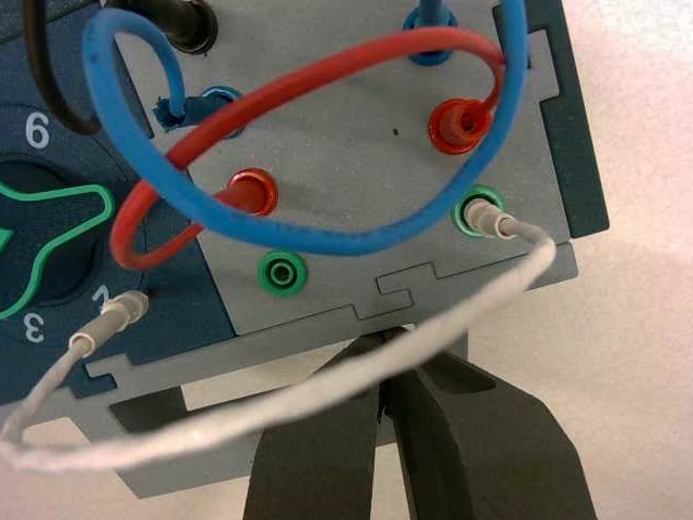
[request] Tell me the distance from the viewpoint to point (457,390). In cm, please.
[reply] 9.0 cm or so.
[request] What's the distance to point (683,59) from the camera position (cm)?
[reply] Point (683,59) sits about 18.2 cm away.
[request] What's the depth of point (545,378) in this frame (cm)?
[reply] Close to 22.5 cm.
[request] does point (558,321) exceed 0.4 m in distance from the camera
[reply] Nope.
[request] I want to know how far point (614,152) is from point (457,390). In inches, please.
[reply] It comes to 6.2 in.
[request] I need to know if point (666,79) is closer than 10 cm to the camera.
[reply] Nope.
